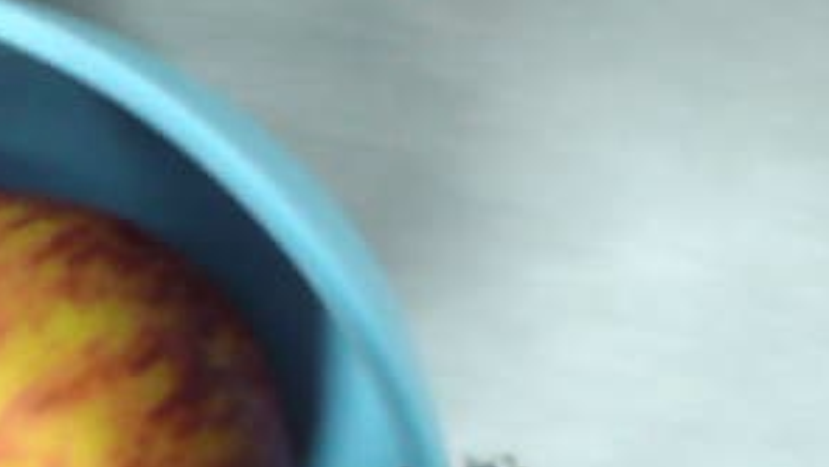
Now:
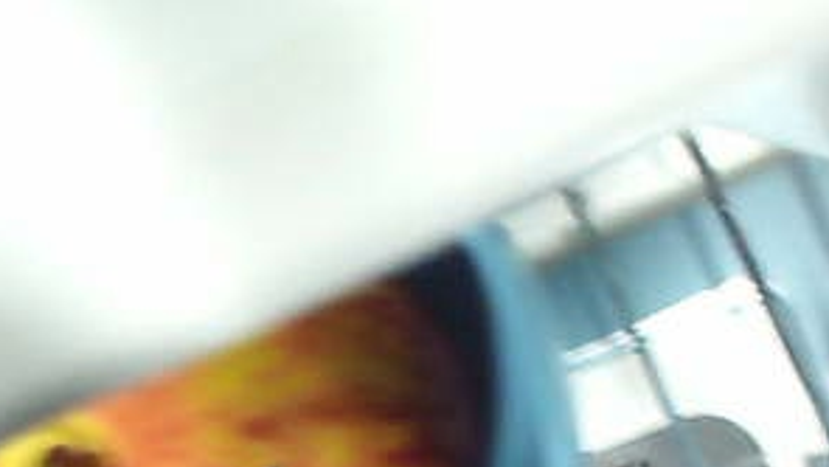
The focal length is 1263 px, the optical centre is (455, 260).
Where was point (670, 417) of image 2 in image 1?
out of view
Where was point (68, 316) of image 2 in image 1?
out of view
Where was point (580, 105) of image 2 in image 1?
out of view
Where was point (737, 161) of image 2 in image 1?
out of view
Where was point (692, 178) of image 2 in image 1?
out of view
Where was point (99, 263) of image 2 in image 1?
out of view
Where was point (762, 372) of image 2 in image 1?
out of view
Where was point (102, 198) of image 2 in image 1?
out of view
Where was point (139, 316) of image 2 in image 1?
out of view
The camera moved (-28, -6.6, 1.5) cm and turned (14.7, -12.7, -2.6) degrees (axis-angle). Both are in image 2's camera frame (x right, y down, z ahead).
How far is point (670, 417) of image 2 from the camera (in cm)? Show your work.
In image 1: out of view, so can't triangulate
Depth: about 26.0 cm
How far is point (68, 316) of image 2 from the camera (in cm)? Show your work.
In image 1: out of view, so can't triangulate
Depth: about 7.6 cm
